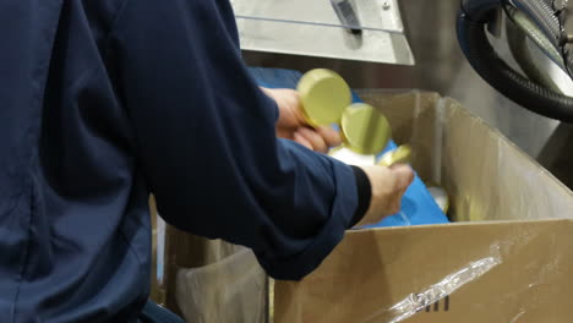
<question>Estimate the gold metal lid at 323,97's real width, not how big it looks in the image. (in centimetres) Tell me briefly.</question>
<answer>In reality, the gold metal lid at 323,97 is 7.0cm wide.</answer>
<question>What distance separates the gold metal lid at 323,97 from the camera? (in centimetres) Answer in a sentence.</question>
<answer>The distance between the camera and the gold metal lid at 323,97 comes out to 115.0cm.</answer>
